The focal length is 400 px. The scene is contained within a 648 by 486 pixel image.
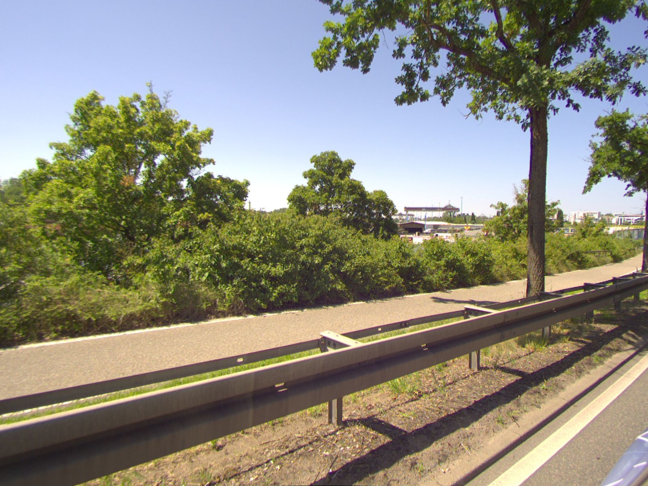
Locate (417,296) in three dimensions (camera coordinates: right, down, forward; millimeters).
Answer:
(2033, 1116, 8742)

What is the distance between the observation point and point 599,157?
1522 centimetres

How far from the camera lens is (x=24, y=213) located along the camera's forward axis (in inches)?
220

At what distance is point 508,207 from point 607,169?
9.73 meters

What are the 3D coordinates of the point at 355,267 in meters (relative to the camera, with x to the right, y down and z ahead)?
(0.65, 0.48, 8.33)

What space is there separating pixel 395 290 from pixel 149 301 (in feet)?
17.1

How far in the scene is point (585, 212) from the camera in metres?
41.4

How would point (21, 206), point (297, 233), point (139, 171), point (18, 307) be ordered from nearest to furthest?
point (18, 307), point (21, 206), point (297, 233), point (139, 171)

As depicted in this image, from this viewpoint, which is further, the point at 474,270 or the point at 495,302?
the point at 474,270

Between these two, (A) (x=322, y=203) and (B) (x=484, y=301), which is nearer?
(B) (x=484, y=301)

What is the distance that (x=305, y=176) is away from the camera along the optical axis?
685 inches

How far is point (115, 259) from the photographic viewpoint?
23.1ft

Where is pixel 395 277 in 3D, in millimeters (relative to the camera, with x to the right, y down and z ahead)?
(1581, 740, 8924)

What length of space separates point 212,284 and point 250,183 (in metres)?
4.00

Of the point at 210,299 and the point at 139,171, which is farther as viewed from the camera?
the point at 139,171

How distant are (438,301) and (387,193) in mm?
10426

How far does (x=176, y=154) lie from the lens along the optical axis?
775 centimetres

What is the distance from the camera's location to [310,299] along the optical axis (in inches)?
292

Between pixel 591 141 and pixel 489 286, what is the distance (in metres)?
8.93

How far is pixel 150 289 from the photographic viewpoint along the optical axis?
581cm

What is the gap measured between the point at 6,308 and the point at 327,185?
12954 mm

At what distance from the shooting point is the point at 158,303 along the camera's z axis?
563cm

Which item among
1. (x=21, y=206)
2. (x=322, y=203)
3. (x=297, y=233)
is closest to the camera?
(x=21, y=206)
